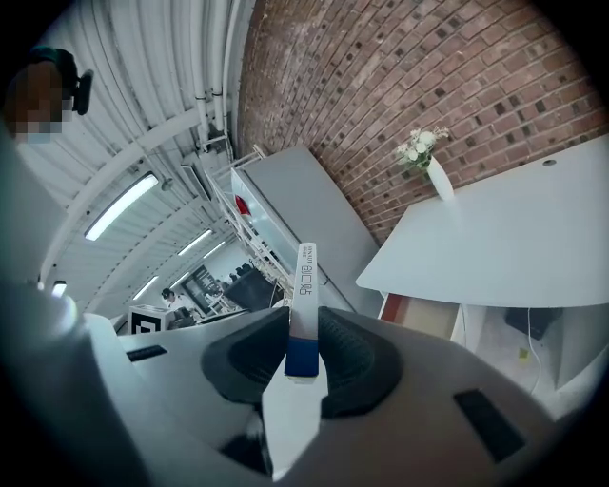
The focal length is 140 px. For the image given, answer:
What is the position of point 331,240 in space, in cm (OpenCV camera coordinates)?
(14.9, 1.4, 84.9)

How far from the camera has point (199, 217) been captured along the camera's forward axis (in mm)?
3225

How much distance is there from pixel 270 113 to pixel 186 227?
3652mm

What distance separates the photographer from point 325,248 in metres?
0.822

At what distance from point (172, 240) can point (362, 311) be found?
14.530ft

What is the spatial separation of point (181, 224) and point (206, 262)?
1586 millimetres

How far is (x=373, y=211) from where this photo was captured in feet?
3.046

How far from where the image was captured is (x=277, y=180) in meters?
0.769

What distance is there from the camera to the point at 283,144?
113.4 cm

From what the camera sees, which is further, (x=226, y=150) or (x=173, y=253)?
(x=173, y=253)

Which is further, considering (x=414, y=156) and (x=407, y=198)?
(x=407, y=198)

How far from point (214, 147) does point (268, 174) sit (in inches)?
59.99

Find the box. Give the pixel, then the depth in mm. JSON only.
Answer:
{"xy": [304, 305], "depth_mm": 105}

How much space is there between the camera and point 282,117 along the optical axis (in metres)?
0.927

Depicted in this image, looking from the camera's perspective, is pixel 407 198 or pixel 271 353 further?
pixel 407 198

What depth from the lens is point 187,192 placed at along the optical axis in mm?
2225

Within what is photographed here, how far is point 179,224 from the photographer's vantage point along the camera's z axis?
2.766m

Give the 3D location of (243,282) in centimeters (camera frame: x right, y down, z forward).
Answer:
(-66.7, 47.5, 140.4)
